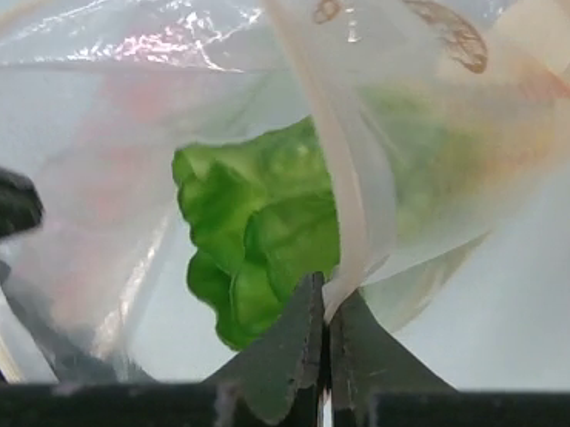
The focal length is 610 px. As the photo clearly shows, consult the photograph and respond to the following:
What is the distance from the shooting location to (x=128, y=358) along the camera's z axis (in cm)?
50.2

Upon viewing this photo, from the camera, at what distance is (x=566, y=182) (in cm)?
38.1

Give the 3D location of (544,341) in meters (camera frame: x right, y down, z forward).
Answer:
(0.169, 0.082, 0.380)

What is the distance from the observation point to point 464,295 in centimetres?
40.1

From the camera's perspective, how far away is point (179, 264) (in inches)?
19.27

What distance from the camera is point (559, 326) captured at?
37.7 centimetres

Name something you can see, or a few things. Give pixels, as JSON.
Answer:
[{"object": "pale zipper strip", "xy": [318, 116]}, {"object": "lettuce", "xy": [259, 230]}]

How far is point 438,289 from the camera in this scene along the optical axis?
15.76 inches

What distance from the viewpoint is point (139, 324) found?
0.502 meters

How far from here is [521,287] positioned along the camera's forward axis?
0.387m

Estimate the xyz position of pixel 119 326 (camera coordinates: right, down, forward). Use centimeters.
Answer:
(-13.5, 8.9, 50.0)
